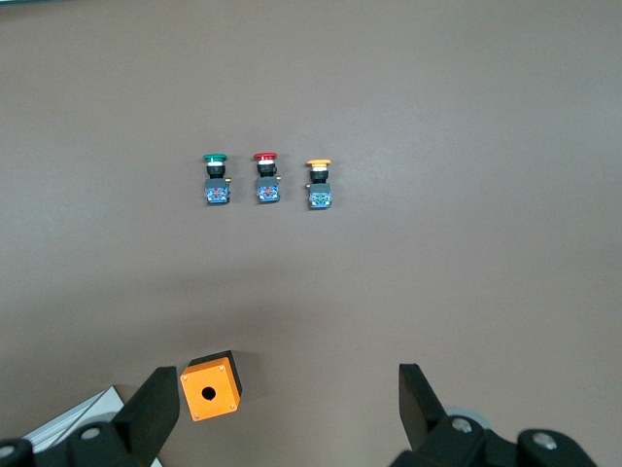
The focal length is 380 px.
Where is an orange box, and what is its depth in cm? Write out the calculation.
Location: (210, 379)
Edge pixels: (204, 357), (219, 415)
Span in the image = √((219 − 204)² + (415 − 357)²) = 60 px
Real span ≈ 9.3 cm
Distance = focal length × real span ÷ span in the image = 380 × 9.3 ÷ 60 = 58.9 cm
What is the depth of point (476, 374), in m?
0.662
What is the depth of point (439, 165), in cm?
62.9
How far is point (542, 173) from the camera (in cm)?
63.5
